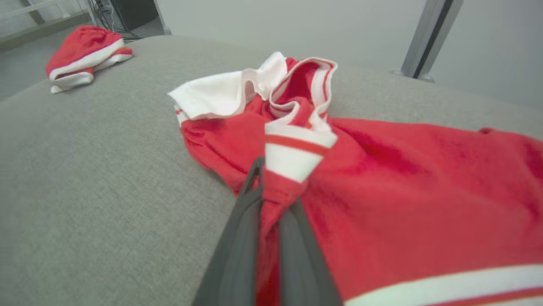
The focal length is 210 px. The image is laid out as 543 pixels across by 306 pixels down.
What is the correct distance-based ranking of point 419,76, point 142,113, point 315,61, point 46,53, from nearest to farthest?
point 315,61
point 142,113
point 419,76
point 46,53

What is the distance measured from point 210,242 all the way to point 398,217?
0.12 metres

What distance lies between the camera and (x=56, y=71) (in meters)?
0.27

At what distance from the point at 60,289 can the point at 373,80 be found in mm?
351

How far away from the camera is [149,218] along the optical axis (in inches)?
5.78

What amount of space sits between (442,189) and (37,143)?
15.02 inches

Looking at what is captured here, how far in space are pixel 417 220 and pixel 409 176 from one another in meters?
0.03

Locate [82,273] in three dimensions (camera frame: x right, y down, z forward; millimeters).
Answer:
(-123, 80, 129)

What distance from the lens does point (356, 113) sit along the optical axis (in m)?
0.21

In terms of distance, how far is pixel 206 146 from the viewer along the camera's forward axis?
0.526ft

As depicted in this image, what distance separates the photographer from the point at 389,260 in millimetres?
110

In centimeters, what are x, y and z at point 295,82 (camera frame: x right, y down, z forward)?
(2.3, -6.2, 18.7)

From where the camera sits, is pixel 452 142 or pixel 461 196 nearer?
pixel 461 196

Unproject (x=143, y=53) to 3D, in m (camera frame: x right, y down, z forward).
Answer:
(-0.236, -0.183, 0.380)

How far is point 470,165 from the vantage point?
5.27 inches

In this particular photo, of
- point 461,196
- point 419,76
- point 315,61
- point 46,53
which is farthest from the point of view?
point 46,53

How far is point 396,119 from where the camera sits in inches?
7.86

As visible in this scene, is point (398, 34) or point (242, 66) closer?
point (242, 66)

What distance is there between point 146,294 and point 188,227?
0.04 meters

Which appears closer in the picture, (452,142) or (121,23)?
(452,142)

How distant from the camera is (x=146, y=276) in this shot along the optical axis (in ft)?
0.41

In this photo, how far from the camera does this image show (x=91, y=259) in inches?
5.26

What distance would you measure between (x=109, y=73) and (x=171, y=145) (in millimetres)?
239
